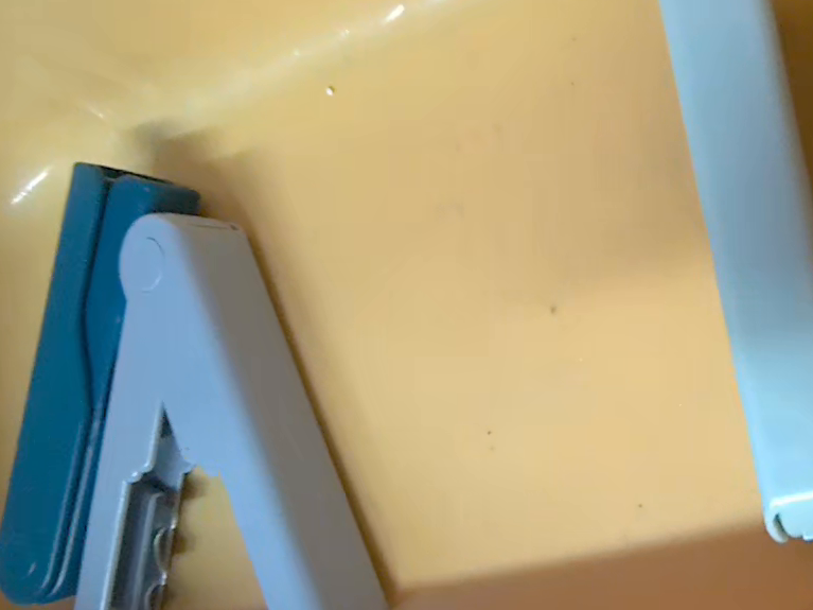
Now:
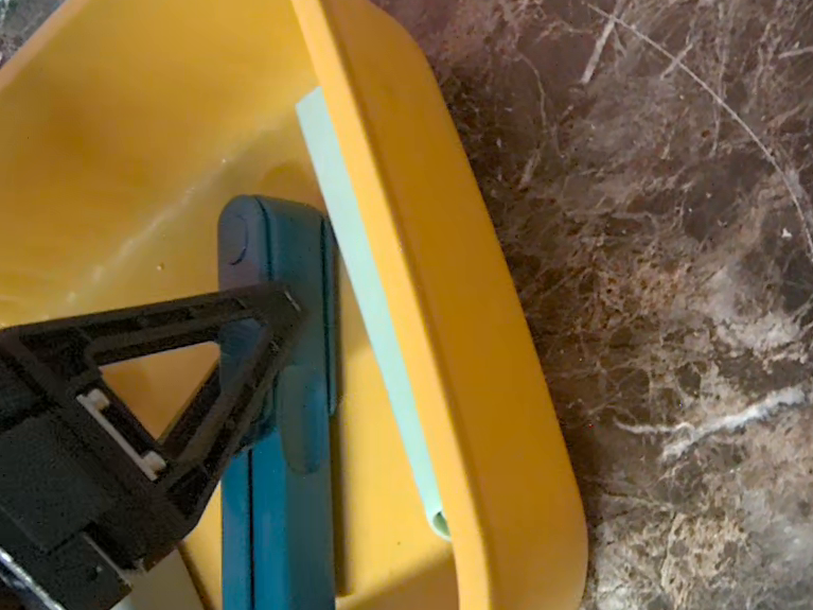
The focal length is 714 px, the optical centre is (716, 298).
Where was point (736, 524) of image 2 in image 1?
out of view
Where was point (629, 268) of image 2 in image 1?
out of view
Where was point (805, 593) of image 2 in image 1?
out of view
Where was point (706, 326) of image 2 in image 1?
out of view
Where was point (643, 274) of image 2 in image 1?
out of view
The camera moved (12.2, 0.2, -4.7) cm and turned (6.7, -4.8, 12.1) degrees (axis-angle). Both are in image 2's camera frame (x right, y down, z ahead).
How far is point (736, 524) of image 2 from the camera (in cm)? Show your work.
Match in image 1: out of view, so can't triangulate
Depth ≈ 20.8 cm
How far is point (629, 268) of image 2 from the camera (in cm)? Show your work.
Match in image 1: out of view, so can't triangulate
Depth ≈ 22.8 cm
